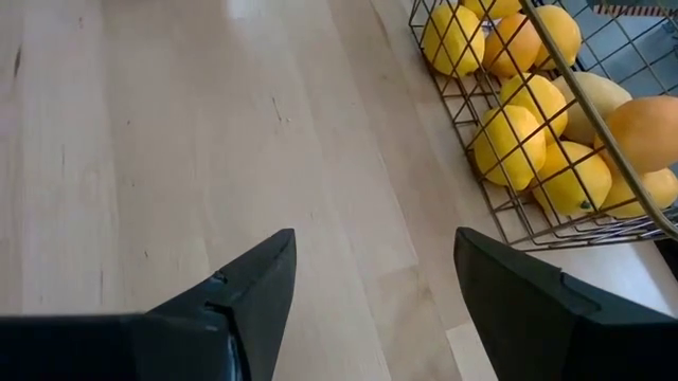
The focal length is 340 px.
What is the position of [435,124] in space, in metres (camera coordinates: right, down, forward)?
(0.088, -0.061, 0.314)

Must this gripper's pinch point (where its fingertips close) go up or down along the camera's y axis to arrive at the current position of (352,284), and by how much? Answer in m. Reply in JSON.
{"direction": "down", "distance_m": 0.046}

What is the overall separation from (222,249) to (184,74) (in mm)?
140

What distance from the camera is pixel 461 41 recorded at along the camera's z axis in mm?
291

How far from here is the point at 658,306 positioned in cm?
30.5

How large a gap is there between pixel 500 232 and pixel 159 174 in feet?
0.877

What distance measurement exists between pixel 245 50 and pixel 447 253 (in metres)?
0.234

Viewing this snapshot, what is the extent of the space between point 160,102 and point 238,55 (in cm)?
7.5

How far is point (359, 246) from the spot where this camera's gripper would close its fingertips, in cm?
14.4

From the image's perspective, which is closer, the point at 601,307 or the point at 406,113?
the point at 601,307

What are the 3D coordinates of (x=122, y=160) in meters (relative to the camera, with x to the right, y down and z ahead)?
(-0.145, -0.020, 0.227)

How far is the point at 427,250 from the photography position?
0.265 meters

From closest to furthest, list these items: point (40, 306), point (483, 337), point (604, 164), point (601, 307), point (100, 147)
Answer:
point (601, 307) → point (483, 337) → point (40, 306) → point (100, 147) → point (604, 164)

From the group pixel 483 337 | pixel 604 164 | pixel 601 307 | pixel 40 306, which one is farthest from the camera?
pixel 604 164

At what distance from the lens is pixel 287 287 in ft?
0.313

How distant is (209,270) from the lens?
217 mm

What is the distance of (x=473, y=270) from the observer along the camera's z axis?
3.63 inches

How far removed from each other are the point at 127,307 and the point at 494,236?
0.268 metres

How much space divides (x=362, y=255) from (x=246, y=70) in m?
0.175

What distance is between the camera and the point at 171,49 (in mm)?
268

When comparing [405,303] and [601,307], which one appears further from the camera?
[405,303]

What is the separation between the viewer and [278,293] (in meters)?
0.086

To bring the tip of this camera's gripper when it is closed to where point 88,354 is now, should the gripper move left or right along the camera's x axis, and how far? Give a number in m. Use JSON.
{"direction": "left", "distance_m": 0.037}

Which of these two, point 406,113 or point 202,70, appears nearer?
point 202,70

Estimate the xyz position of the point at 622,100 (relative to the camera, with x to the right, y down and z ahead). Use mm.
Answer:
(235, -75, 282)

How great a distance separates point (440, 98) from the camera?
0.326m

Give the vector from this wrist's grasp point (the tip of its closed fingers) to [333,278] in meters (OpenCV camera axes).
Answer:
(-0.015, 0.042, 0.128)
